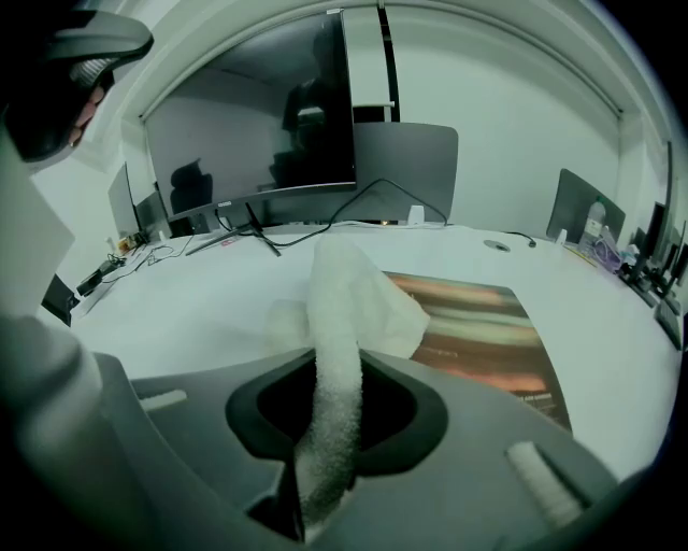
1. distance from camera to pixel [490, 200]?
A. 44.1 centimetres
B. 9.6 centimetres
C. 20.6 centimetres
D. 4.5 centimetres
A. 44.1 centimetres
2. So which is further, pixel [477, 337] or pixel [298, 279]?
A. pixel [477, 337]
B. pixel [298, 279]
B. pixel [298, 279]
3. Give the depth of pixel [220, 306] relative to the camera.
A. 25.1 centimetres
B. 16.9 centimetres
B. 16.9 centimetres
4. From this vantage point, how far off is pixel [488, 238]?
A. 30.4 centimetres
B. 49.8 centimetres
A. 30.4 centimetres
